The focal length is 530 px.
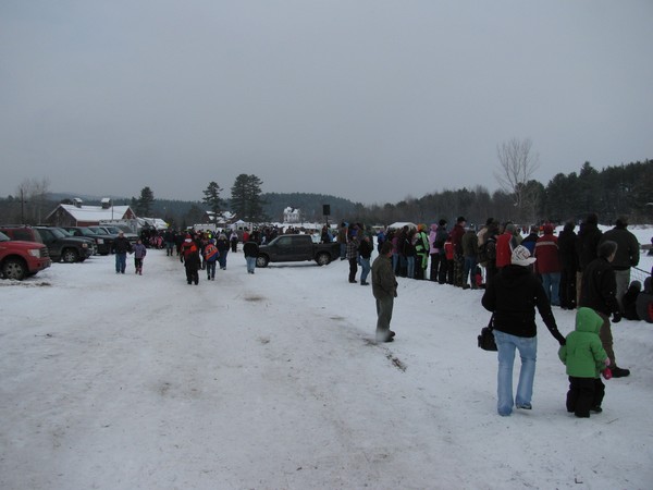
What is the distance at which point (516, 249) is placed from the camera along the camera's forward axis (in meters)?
5.77

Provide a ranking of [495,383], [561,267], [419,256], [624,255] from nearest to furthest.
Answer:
1. [495,383]
2. [624,255]
3. [561,267]
4. [419,256]

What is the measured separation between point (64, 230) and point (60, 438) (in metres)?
30.5

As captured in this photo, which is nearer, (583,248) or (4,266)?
(583,248)

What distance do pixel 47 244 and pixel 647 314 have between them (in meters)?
26.4

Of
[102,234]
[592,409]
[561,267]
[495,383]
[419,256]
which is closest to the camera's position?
[592,409]

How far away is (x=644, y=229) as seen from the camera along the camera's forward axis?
130 ft

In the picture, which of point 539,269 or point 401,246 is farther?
point 401,246

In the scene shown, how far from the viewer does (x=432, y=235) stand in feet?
56.6

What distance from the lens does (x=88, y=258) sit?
30.5 metres

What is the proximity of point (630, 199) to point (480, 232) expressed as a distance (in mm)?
62546

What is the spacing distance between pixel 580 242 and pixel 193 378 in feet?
24.1

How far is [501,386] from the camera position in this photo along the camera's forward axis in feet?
19.5

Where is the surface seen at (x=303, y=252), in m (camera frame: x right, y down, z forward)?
(-1.20, 0.36, 27.00)

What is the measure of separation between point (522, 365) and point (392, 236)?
14554 millimetres

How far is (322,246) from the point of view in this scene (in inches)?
1066

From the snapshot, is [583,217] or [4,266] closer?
[583,217]

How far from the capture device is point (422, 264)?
17688 mm

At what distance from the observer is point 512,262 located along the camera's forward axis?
590 centimetres

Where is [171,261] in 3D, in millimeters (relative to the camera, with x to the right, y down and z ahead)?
(-8982, 977, 30406)

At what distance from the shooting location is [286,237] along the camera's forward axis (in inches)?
1069

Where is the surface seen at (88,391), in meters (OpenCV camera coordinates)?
(-3.01, 1.85, 6.65)

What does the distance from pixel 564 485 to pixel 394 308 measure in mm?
9511
